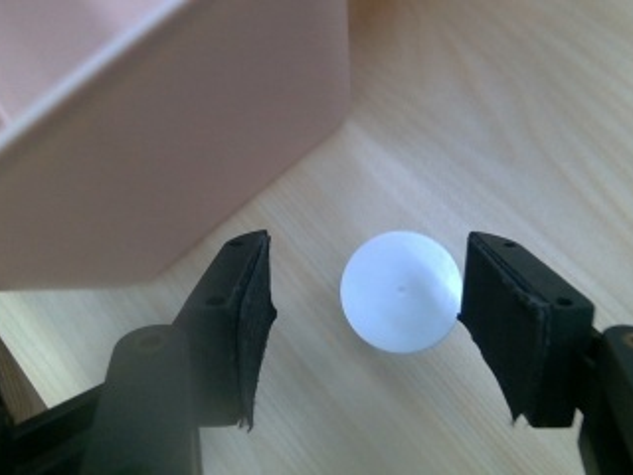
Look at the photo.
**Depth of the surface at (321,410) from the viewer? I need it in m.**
0.190 m.

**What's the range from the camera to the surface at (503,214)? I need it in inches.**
7.5 in.

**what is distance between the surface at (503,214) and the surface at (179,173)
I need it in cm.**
13.8 cm.

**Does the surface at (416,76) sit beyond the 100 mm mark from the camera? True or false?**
True.

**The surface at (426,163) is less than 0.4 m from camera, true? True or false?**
True.

